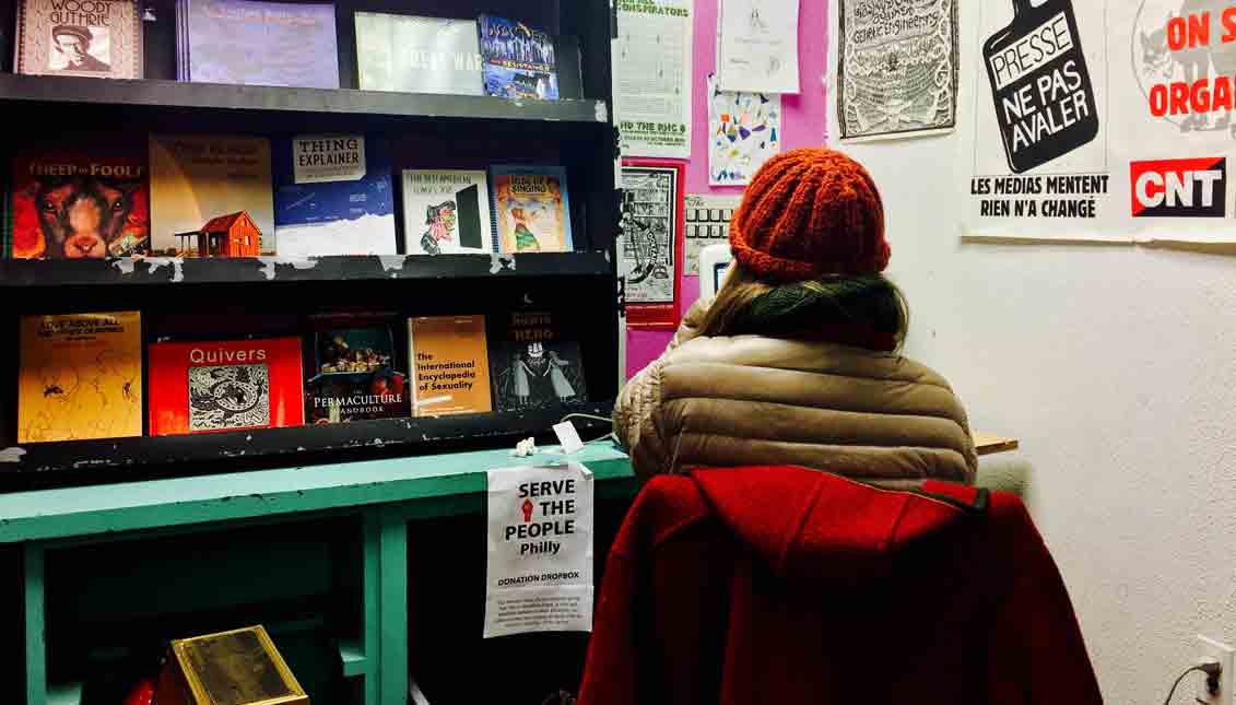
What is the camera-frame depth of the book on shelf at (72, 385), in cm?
194.0
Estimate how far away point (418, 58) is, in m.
2.19
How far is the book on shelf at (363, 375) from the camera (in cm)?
216.4
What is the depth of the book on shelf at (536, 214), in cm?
231.2
